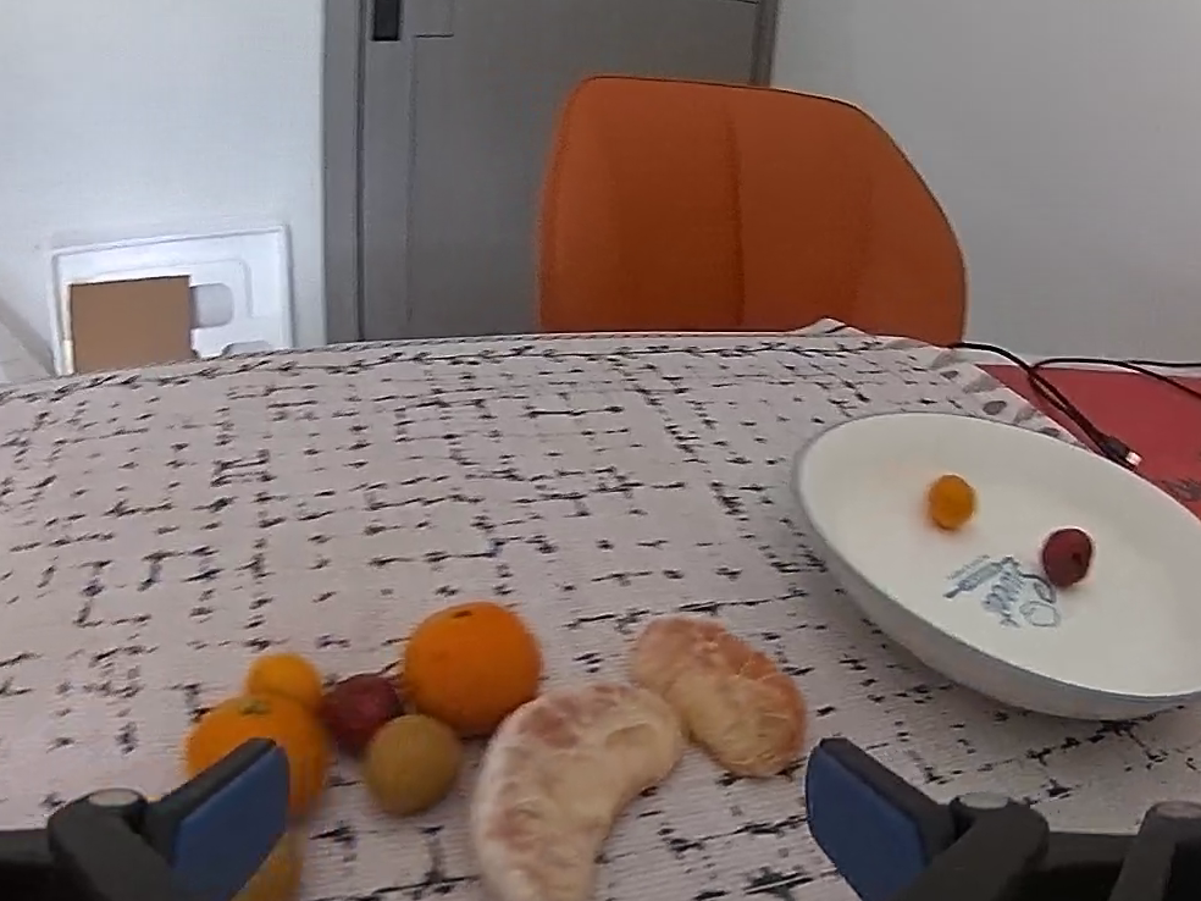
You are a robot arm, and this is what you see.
Prompt: Is the small yellow-brown round fruit seen at (415, 753) broader than 58 millimetres?
Response: No.

Prompt: With the dark red fruit seen at (1066, 550) as reference, answer right or left: where is the small yellow-brown round fruit seen at (415, 753) in the image?
Response: Left.

Prompt: The small orange fruit seen at (470, 665) stays where it is. Does the dark red fruit seen at (1066, 550) need to be moved left or right to reach it?
Response: Left.

Prompt: Which direction in the image, down or up, should the small yellow-brown round fruit seen at (415, 753) be moved toward the dark red fruit seen at (1066, 550)?
Response: Up.

